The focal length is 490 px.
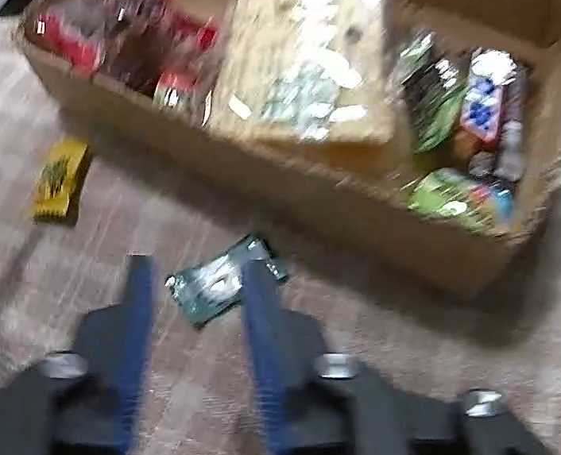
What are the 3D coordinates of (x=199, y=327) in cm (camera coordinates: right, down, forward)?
(-3.3, 4.3, 20.2)

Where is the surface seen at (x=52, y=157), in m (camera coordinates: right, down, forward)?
(-0.125, -0.036, 0.246)

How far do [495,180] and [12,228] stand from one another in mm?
237

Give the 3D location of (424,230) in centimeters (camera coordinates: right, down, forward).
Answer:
(4.6, 0.2, 15.2)

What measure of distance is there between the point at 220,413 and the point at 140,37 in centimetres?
16.9

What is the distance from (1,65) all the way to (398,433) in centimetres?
34.1

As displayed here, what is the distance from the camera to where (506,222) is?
180 millimetres

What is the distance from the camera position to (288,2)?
22.1 cm

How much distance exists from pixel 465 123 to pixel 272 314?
0.463 feet

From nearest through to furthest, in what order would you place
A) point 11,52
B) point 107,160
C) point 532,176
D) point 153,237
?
1. point 532,176
2. point 153,237
3. point 107,160
4. point 11,52

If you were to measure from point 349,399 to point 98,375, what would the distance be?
0.142ft

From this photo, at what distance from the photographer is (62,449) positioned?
2.60 inches

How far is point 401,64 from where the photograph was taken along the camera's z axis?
0.21 metres

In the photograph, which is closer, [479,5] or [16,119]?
[479,5]

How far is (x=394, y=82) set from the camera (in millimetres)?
203

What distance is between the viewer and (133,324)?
0.10 meters

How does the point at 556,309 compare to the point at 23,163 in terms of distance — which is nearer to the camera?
the point at 556,309

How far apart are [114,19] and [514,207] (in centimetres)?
19.1

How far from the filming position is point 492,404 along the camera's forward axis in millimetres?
78

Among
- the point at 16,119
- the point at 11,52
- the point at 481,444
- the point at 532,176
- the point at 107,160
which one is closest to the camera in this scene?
the point at 481,444

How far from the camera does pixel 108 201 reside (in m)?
0.23

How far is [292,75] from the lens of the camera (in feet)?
0.67

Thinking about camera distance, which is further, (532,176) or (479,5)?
(479,5)
